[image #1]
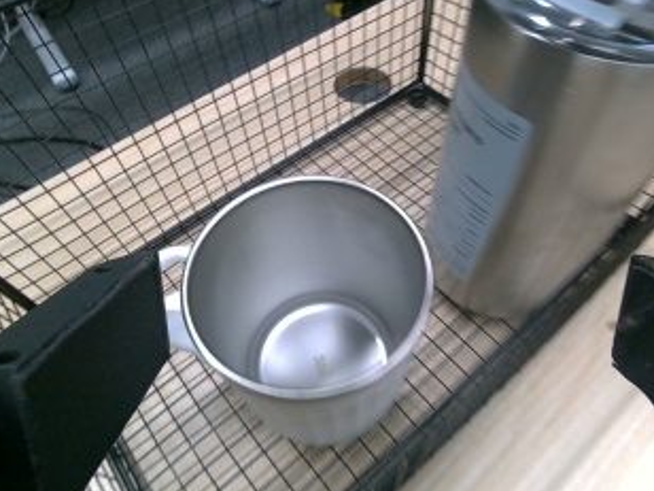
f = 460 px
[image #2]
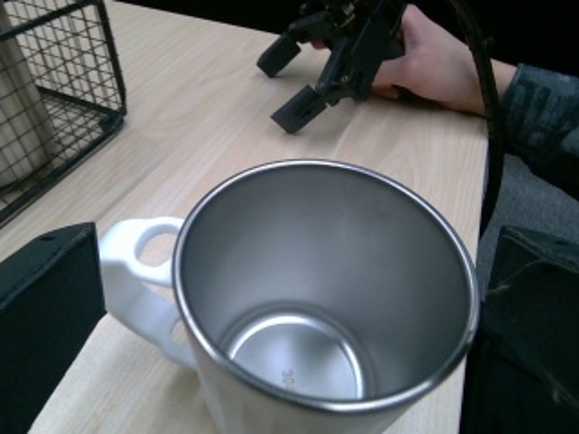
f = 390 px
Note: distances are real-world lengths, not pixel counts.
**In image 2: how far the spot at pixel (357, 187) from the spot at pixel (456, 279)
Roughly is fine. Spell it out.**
Two inches

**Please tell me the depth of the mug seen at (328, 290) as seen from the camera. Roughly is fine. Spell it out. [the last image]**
Seven inches

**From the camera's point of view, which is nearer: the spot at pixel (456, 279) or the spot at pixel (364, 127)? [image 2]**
The spot at pixel (456, 279)

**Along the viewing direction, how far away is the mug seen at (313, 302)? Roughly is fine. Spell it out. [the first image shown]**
Ten inches

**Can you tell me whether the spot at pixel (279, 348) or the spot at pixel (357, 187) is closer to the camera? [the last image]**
The spot at pixel (357, 187)

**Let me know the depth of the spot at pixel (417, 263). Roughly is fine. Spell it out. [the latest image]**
Six inches

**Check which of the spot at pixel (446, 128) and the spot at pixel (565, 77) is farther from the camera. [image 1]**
The spot at pixel (446, 128)

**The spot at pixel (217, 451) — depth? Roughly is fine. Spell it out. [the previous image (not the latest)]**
Nine inches

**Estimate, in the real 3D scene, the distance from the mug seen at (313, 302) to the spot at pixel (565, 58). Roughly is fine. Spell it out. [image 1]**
Seven inches

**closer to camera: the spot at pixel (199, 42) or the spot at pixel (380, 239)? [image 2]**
The spot at pixel (380, 239)

